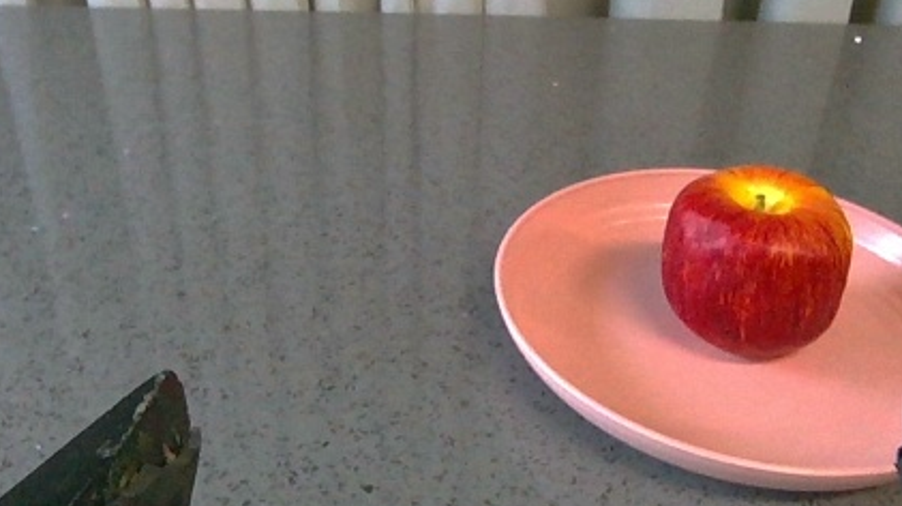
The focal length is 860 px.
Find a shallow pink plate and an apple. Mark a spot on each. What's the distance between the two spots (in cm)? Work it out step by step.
Shallow pink plate: at (806, 421), depth: about 31.1 cm
Apple: at (759, 234), depth: about 30.4 cm
Difference in the image plane: about 7.1 cm
Depth difference = 31.1 - 30.4 = 0.7 cm
Distance = sqrt(difference in the image plane^2 + depth difference^2) = sqrt(7.1^2 + 0.7^2) = 7.1 cm
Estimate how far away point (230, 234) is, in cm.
42.7
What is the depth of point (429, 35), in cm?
69.9
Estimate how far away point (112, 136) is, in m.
0.526
